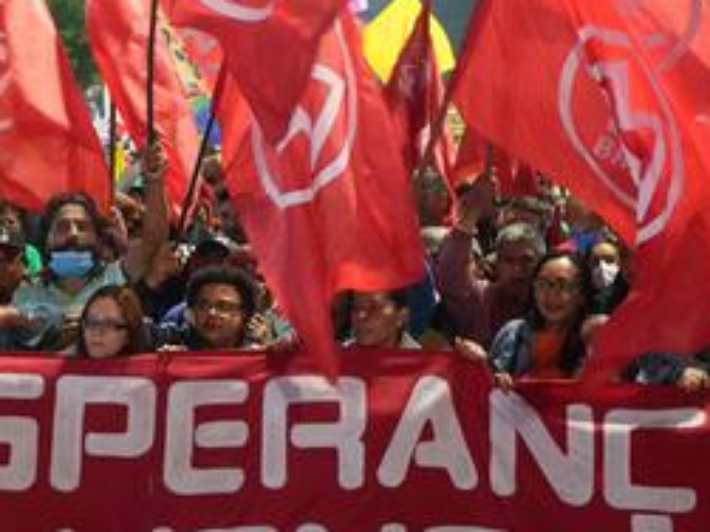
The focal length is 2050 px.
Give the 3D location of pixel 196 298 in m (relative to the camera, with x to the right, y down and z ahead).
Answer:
(-0.51, 0.11, 6.62)

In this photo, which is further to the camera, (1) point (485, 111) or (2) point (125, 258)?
(2) point (125, 258)

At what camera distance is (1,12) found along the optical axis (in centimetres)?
1014

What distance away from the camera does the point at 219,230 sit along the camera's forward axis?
11905 millimetres

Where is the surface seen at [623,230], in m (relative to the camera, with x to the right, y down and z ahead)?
(0.84, -0.11, 6.53)

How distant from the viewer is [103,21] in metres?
10.8

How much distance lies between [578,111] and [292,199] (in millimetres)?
1006

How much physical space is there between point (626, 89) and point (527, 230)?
212cm

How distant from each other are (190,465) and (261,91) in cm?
127

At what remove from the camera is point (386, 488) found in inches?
242

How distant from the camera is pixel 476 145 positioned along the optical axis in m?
11.8

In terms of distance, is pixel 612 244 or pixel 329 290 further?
pixel 612 244

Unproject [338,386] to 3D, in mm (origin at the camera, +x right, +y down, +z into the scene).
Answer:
(-52, 363, 6187)

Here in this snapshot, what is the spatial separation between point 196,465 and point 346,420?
473 mm

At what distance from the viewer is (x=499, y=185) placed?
1231 cm

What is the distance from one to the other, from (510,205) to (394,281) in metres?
4.94

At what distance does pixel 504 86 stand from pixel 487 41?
6.3 inches

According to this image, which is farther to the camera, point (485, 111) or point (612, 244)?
point (612, 244)

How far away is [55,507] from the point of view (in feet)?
19.5

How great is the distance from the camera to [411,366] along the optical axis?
6259mm

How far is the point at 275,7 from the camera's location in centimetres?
668
